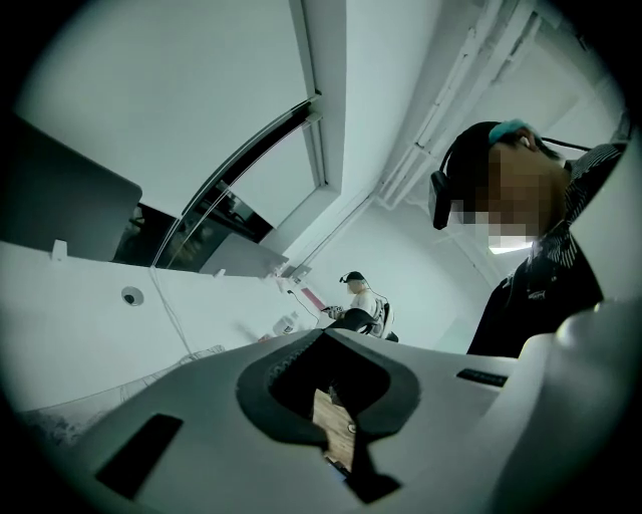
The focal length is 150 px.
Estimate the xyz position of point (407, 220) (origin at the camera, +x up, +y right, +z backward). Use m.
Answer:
(0.694, 1.628, -2.537)

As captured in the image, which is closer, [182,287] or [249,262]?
[182,287]

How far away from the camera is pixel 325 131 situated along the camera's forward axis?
74.3cm

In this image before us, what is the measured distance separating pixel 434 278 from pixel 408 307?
74.4cm

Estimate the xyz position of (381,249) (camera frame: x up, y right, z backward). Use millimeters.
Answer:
(146, 1074, -2517)

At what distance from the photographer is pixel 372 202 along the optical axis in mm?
2603

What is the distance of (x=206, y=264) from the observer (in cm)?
54.8

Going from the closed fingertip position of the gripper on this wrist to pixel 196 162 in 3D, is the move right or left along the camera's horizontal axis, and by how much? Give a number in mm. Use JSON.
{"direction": "left", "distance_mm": 445}

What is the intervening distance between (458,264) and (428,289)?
34.88 inches

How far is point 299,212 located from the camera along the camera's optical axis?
132.2cm

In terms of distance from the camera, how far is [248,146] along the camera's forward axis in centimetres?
52.1

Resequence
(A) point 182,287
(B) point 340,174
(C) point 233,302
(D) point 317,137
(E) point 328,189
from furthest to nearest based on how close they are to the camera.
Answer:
(E) point 328,189
(B) point 340,174
(D) point 317,137
(C) point 233,302
(A) point 182,287

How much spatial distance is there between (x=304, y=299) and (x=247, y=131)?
5.005ft

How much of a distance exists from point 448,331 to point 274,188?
368.1 cm

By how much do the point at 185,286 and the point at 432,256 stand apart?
3277 mm

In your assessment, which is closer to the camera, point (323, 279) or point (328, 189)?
point (328, 189)

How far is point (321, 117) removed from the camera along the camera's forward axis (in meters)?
0.653

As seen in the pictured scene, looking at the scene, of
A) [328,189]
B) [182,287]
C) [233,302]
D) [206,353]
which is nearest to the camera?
[206,353]

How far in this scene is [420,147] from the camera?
118.6cm

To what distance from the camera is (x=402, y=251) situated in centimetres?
249.0

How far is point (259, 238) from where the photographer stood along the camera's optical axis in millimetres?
1319

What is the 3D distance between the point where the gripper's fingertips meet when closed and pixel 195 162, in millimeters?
658

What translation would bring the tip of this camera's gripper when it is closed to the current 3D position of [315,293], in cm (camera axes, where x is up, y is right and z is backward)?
(-55.0, -7.7, -240.5)

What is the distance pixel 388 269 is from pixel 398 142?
1918 millimetres

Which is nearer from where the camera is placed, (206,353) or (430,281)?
(206,353)

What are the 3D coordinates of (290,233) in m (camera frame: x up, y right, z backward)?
(0.215, -0.256, -1.309)

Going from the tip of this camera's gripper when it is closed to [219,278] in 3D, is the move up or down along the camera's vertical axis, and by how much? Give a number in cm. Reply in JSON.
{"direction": "down", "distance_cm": 5.0}
